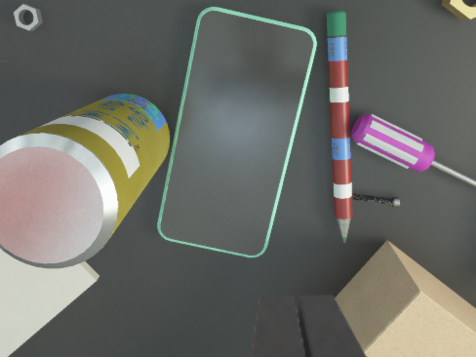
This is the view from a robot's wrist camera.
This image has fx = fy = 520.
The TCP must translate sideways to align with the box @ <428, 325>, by 8.5 cm to the right.
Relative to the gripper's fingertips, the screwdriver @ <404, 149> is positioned 8.1 cm to the right, 0.4 cm up and 19.6 cm forward.
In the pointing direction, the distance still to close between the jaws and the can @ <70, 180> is 8.2 cm.
